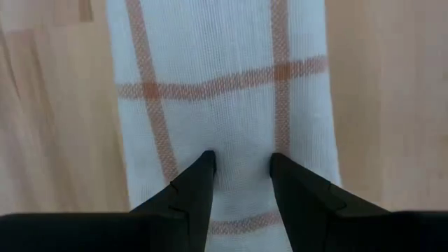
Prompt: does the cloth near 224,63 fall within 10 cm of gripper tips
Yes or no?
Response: Yes

